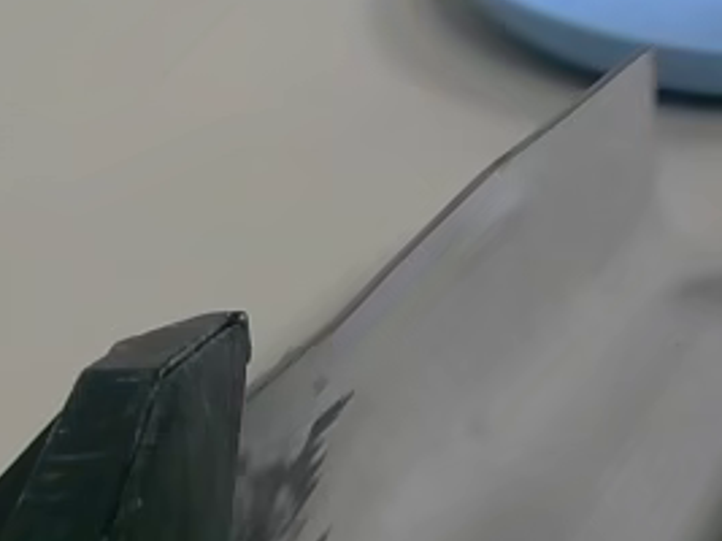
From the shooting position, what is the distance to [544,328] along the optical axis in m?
0.235

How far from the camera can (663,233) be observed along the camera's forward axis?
10.35 inches

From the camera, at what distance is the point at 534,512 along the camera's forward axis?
0.201 metres

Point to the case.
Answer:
[552,434]

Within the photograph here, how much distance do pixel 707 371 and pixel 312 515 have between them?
0.308 ft

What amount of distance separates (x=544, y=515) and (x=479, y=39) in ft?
0.668

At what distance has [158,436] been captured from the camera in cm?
7.5

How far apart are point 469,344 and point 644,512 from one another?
0.049 meters

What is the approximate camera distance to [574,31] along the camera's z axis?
331 millimetres

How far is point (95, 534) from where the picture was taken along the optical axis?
66 millimetres

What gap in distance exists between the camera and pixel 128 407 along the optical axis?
0.250 ft

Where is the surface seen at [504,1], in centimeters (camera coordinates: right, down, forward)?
(4.8, -8.9, 34.7)

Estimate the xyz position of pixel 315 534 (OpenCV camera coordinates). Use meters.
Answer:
(-0.008, 0.046, 0.189)

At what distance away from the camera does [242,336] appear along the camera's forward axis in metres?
0.108
